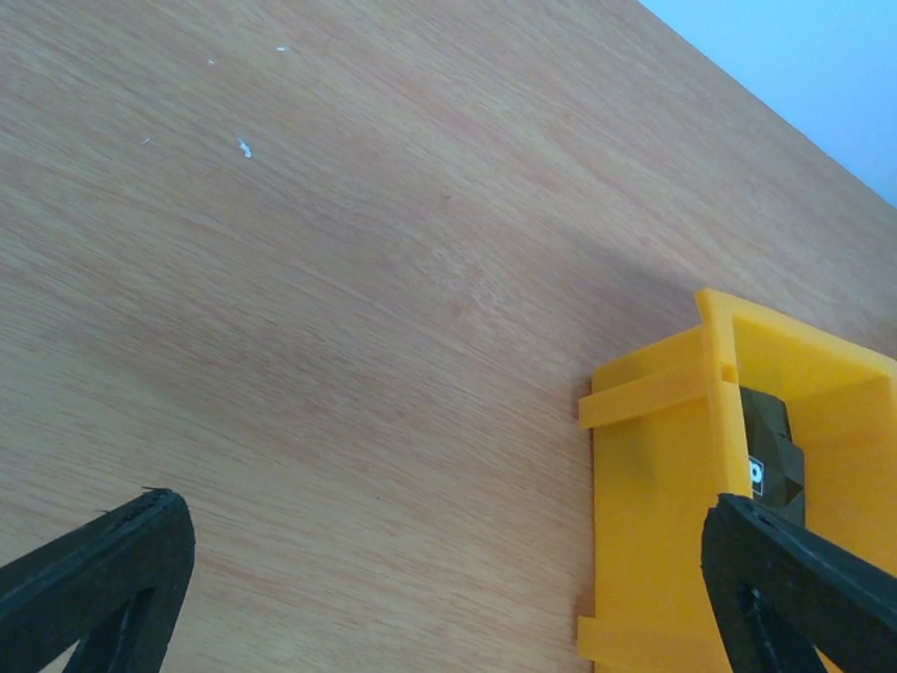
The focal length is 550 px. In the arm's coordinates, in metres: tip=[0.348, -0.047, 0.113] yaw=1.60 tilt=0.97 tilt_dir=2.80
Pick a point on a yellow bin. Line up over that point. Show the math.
Yellow bin: pixel (662, 407)
Going straight down, the gripper lands at: (301, 550)
Gap right in the image ~ 0.118 m
Gap up in the image ~ 0.053 m
Image right, in the arm's axes = (cos(yaw), sin(yaw)) = (cos(1.60), sin(1.60)) = (-0.029, 1.000)
Image up, in the arm's axes = (-sin(yaw), cos(yaw)) = (-1.000, -0.029)
Move = gap right * image right + gap up * image up = 0.118 * (-0.029, 1.000) + 0.053 * (-1.000, -0.029) = (-0.056, 0.116) m
Goal = tip + move = (0.348, -0.047) + (-0.056, 0.116) = (0.292, 0.069) m
Distance to move = sqrt((-0.056)**2 + 0.116**2) = 0.129 m
Already lined up (within 0.02 m)? 0.129 >= 0.02, so no
